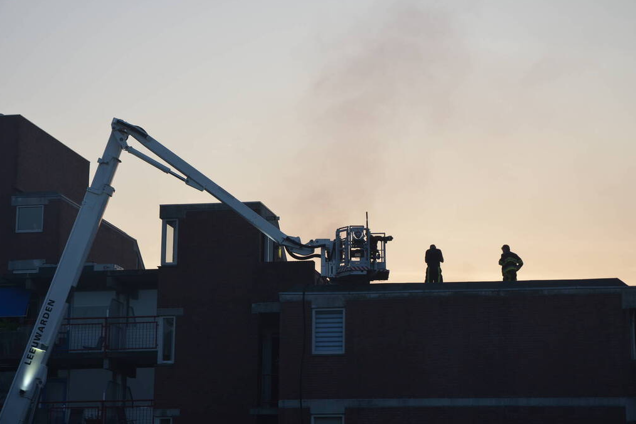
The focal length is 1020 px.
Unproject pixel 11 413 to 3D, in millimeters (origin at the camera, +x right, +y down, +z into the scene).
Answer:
(-9717, 6386, 32303)

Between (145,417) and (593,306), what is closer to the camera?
(593,306)

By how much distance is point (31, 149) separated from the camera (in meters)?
52.3

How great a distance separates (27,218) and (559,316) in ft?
91.1

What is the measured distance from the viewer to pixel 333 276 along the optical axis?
116 feet

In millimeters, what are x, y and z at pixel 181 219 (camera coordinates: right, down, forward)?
(-5168, 285, 38589)

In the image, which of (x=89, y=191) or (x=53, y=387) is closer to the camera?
(x=89, y=191)

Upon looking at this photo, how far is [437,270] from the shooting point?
37254 millimetres

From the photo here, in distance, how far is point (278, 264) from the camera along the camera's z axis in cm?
3756

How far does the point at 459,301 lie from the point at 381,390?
3.83 m

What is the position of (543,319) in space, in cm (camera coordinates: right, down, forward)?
(723, 344, 3269)

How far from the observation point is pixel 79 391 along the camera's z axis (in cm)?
4243

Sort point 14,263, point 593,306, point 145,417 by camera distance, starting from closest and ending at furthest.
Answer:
point 593,306, point 145,417, point 14,263

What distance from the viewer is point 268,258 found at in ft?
129

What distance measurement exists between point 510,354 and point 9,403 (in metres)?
16.0

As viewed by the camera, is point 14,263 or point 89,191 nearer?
point 89,191

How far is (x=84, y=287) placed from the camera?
43.3 m

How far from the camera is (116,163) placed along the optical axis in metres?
35.6

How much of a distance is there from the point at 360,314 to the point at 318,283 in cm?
583

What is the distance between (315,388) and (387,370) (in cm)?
242

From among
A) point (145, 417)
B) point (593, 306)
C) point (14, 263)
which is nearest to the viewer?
point (593, 306)

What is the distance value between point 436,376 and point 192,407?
925cm

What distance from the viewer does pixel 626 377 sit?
3182 cm
